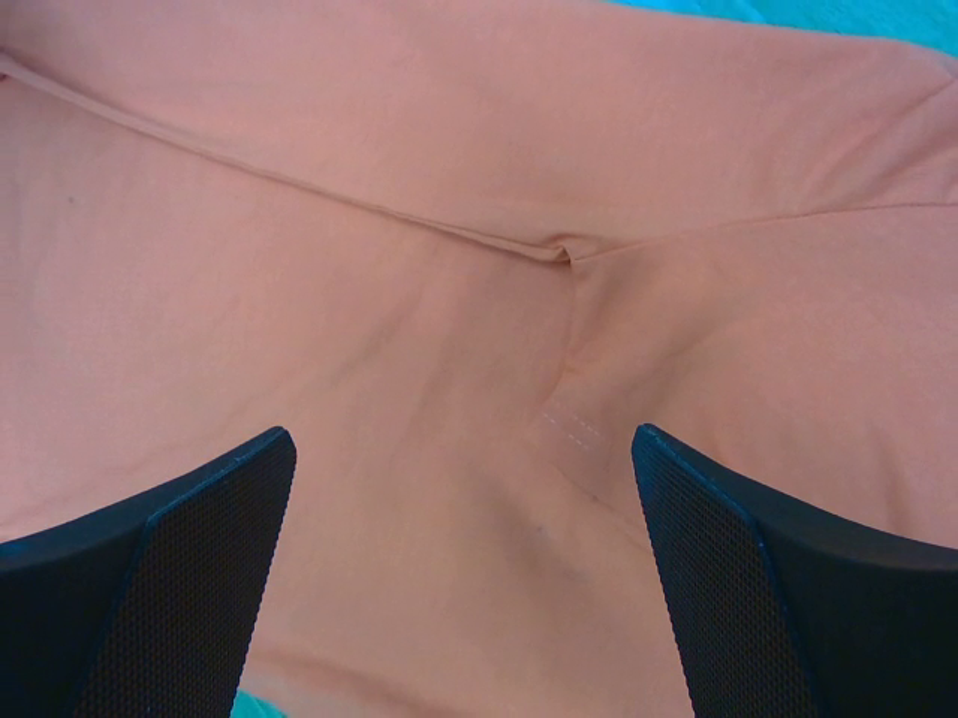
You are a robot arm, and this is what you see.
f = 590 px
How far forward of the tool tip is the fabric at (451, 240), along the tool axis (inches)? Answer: 4.6 inches
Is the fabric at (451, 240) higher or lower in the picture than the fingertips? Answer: higher
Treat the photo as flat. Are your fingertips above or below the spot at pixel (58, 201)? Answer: below
